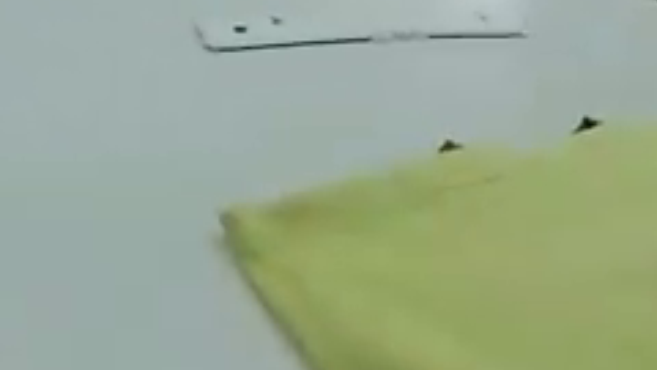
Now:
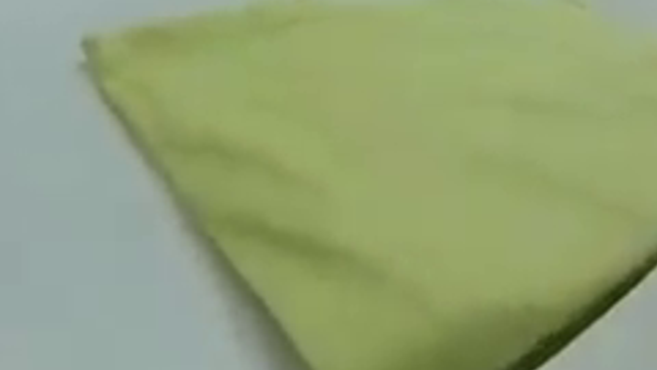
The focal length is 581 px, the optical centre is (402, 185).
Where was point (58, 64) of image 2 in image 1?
[193, 235]
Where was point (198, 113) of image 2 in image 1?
[361, 317]
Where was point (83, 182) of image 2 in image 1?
out of view
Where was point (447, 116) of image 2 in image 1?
[609, 307]
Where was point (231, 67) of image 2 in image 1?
[387, 252]
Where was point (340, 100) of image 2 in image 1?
[506, 295]
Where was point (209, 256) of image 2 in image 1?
out of view
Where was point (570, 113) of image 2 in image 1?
out of view
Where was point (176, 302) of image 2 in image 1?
out of view
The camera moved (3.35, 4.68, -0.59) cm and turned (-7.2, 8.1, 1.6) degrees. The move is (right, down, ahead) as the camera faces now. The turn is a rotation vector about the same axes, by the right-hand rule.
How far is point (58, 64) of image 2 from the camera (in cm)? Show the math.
Match in image 1: (193, 235)
Lens distortion: too large to triangulate
Estimated depth ≈ 21.0 cm
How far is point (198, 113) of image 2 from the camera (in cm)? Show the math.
Match in image 1: (361, 317)
Lens distortion: too large to triangulate
Estimated depth ≈ 19.9 cm
